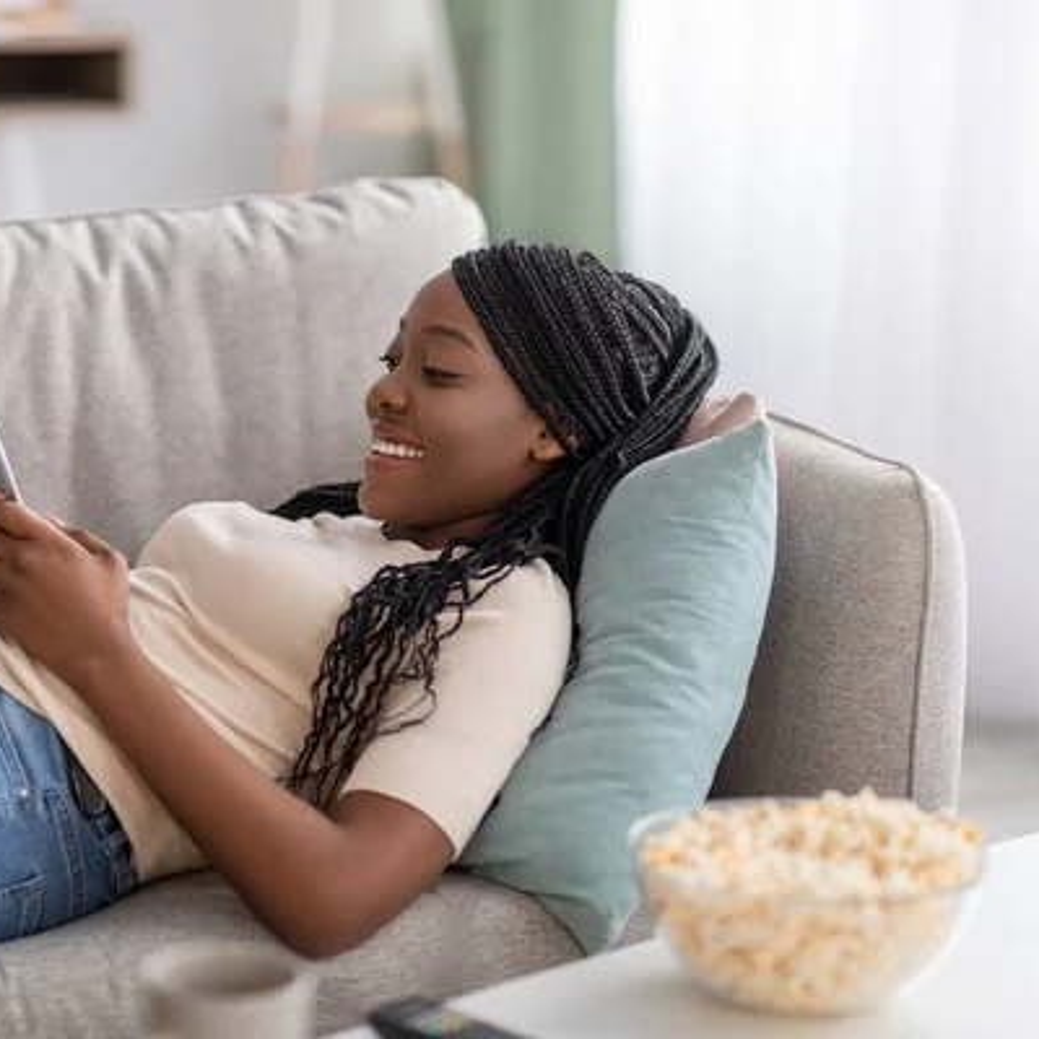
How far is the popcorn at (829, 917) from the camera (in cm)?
203.0
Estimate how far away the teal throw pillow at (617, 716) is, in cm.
246.9
